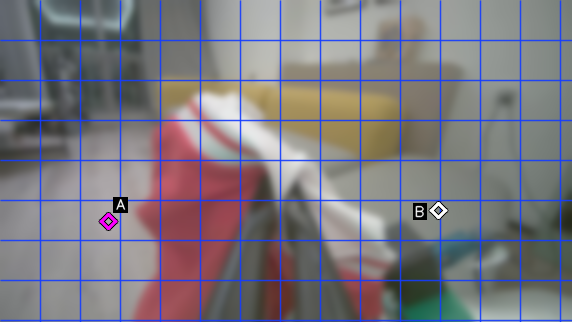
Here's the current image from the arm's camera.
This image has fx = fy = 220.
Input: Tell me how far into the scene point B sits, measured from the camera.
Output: 665 millimetres
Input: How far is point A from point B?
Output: 1415 millimetres
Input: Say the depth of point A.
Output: 1054 millimetres
